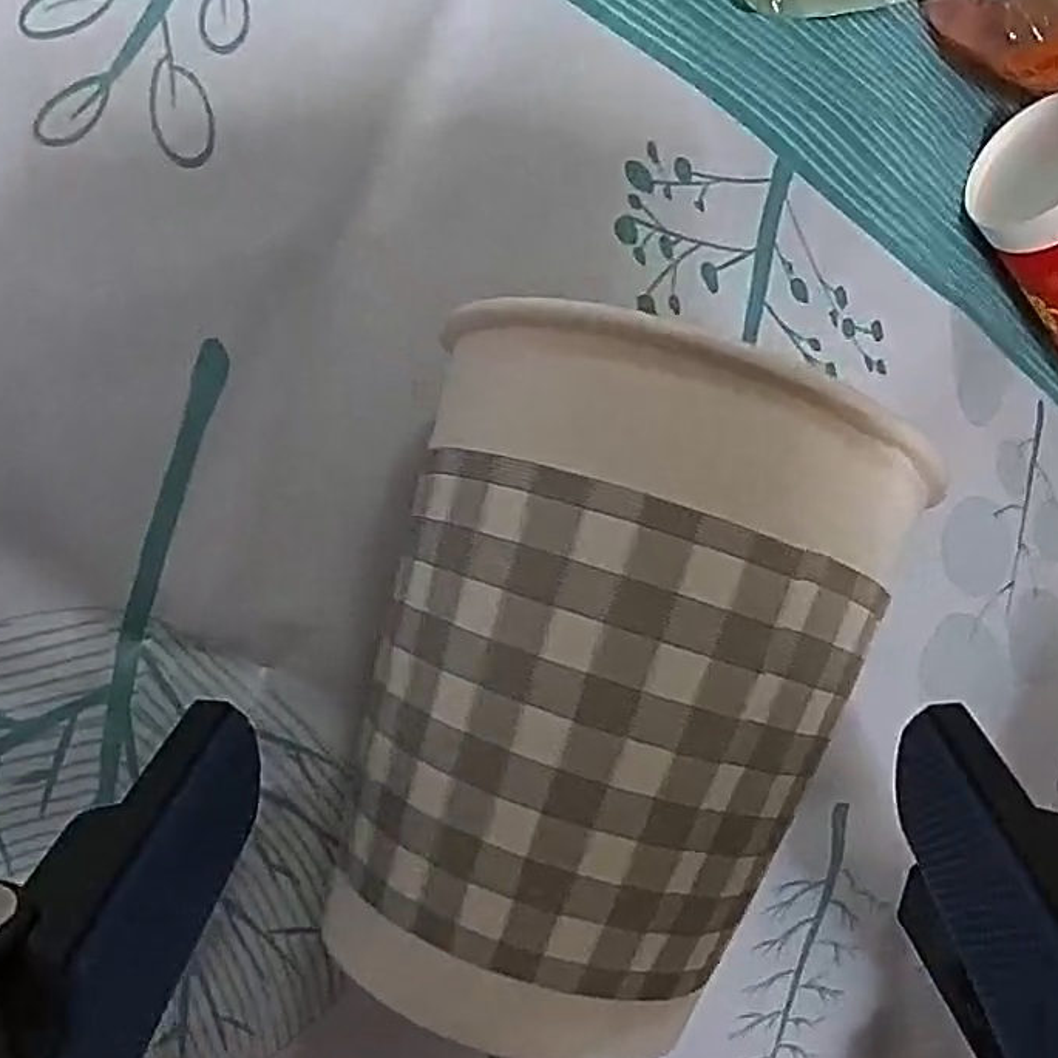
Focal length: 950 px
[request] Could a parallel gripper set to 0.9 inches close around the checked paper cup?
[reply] No.
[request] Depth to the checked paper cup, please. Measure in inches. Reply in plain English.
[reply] From the lens, the checked paper cup is about 3.9 inches away.
